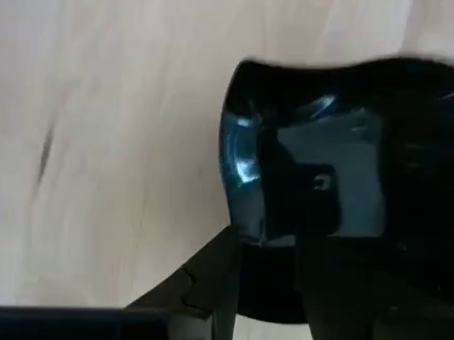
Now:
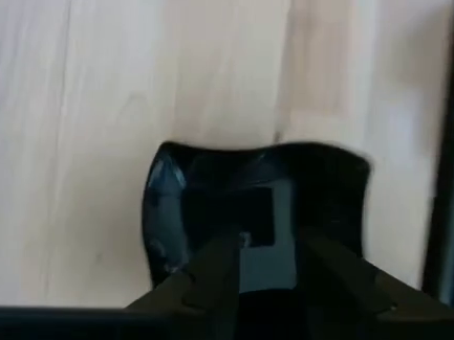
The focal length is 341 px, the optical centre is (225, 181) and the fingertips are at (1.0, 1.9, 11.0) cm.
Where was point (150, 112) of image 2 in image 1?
[267, 22]
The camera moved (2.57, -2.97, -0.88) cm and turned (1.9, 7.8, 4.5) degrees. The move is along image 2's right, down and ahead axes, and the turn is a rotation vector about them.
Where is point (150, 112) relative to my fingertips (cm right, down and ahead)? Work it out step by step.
In image 1: (267, 22)
Lens distortion: small
Corrected for the turn = (267, 22) rotated by (-1.9, -7.8, -4.5) degrees = (208, 35)
Parallax in y = 35 - 112 = -77 px
Pixels from centre = 35 - 181 = -146 px
Depth = (focal length · move down - pixels from centre · move ahead) / parallax = (341 · (-2.97) - (-146) · (-0.88)) / (-77) = (-1012.77 - 128.48) / (-77) = -1141.25 / (-77) = 14.8 cm
Right of the camera = (x - centre x) · depth / focal length = (150 - 225) · 14.8 / 341 = -3.3 cm
Down from the camera = (y - centre y) · depth / focal length = (112 - 181) · 14.8 / 341 = -3.0 cm
Offset = (right, down, depth) - fingertips = (-3.3, -3.0, 14.8) - (1.0, 1.9, 11.0) = (-4.3, -4.9, 3.8) cm
Would the fingertips close on that exact spot? no
